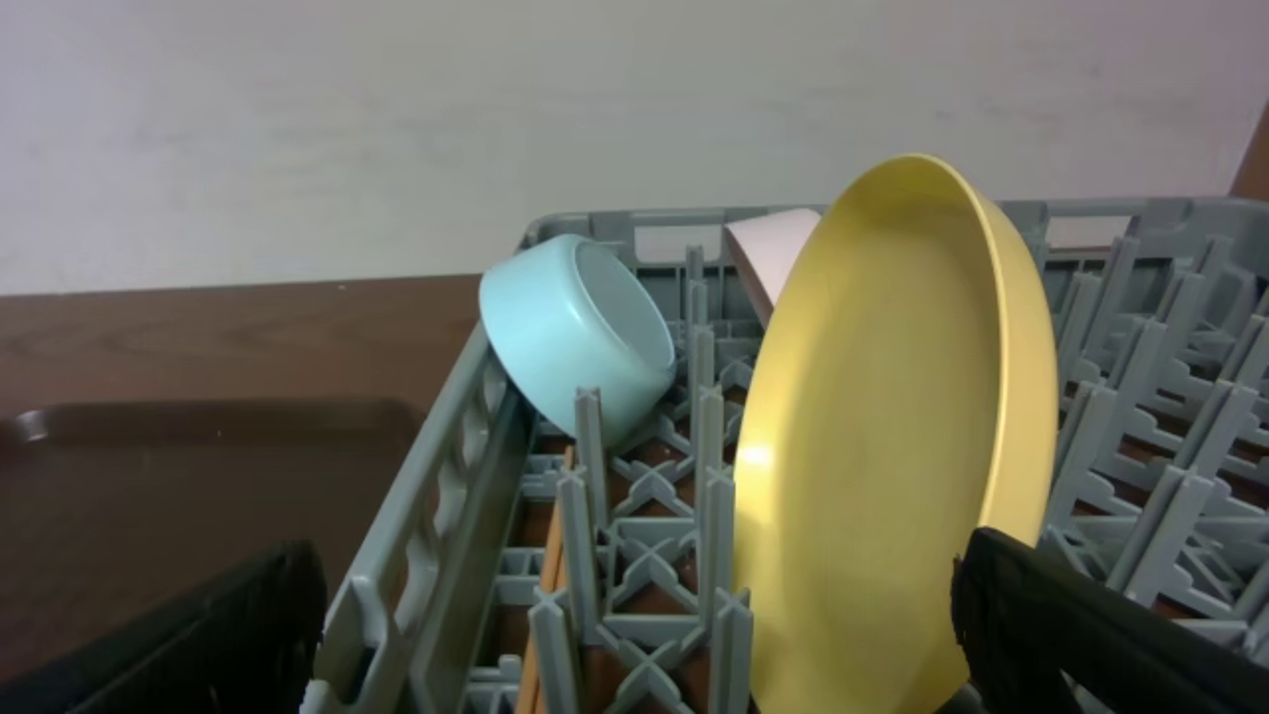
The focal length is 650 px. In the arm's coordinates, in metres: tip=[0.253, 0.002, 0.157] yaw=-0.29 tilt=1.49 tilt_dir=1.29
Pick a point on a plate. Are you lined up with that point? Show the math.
Plate: pixel (895, 437)
Going straight down, the gripper lands: below the picture
Offset right in the picture ~ 0.081 m
Offset up in the picture ~ 0.102 m
Picture right, in the arm's axes = (cos(yaw), sin(yaw)) = (cos(-0.29), sin(-0.29)) = (0.958, -0.286)
Picture up, in the arm's axes = (-sin(yaw), cos(yaw)) = (0.286, 0.958)
Move = offset right * picture right + offset up * picture up = 0.081 * (0.958, -0.286) + 0.102 * (0.286, 0.958) = (0.107, 0.075) m
New position = tip + move = (0.253, 0.002) + (0.107, 0.075) = (0.360, 0.077) m
Length of the move = sqrt(0.107**2 + 0.075**2) = 0.131 m
Lined up (within 0.02 m)? 0.131 >= 0.02, so no
